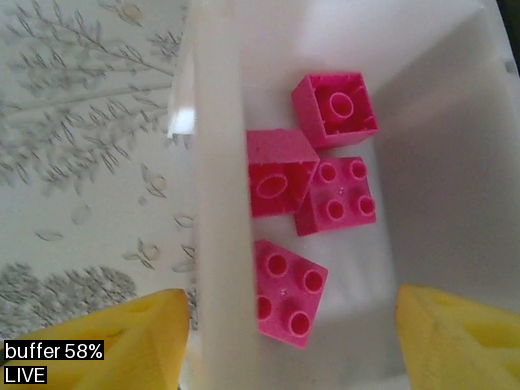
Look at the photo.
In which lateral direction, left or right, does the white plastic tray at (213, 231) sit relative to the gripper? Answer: Left
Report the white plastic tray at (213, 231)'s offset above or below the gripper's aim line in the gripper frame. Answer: Up by 1.2 inches
